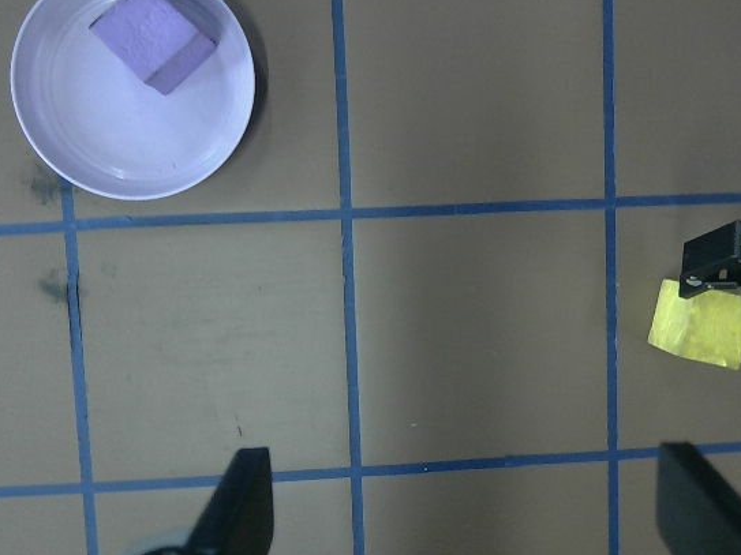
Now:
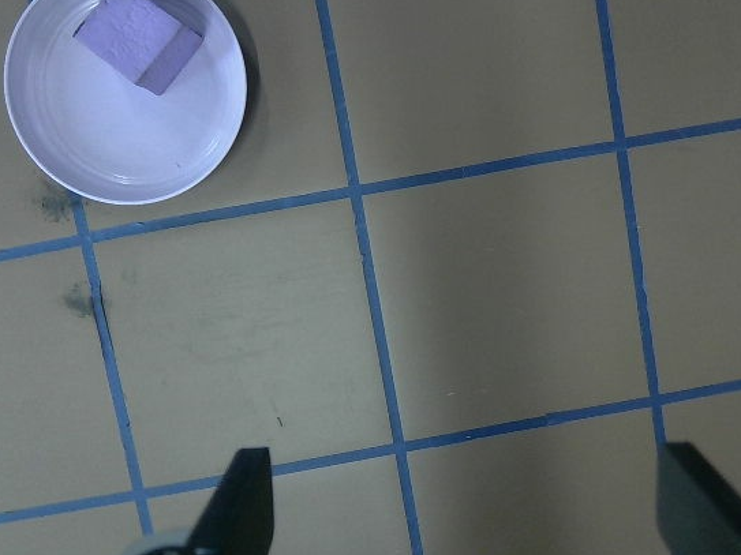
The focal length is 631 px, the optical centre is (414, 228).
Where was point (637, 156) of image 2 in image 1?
[625, 216]
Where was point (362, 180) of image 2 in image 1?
[354, 204]
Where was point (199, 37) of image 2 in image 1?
[213, 44]
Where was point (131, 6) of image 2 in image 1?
[151, 6]
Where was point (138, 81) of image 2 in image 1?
[147, 79]
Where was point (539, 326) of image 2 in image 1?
[509, 369]
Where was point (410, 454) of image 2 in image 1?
[365, 480]
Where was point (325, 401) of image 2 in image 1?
[288, 418]
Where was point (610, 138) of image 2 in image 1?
[601, 195]
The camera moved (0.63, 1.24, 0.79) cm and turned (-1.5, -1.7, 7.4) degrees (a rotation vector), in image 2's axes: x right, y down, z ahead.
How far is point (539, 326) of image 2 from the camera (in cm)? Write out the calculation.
Match in image 1: (509, 369)
Lens distortion: small
With the camera's turn undone = (509, 369) rotated by (1.5, 1.7, -7.4) degrees = (544, 338)
Shift in y = 338 - 326 = 12 px
Pixels from centre = 338 - 228 = 110 px
Depth = (focal length · move down - pixels from centre · move ahead) / shift = (631 · 1.24 - 110 · 0.79) / 12 = (782.44 - 86.9) / 12 = 695.54 / 12 = 58.0 cm
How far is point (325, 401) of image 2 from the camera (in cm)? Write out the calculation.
Match in image 1: (288, 418)
Lens distortion: small
With the camera's turn undone = (288, 418) rotated by (1.5, 1.7, -7.4) degrees = (332, 412)
Shift in y = 412 - 401 = 11 px
Pixels from centre = 412 - 228 = 184 px
Depth = (focal length · move down - pixels from centre · move ahead) / shift = (631 · 1.24 - 184 · 0.79) / 11 = (782.44 - 145.36) / 11 = 637.08 / 11 = 57.9 cm
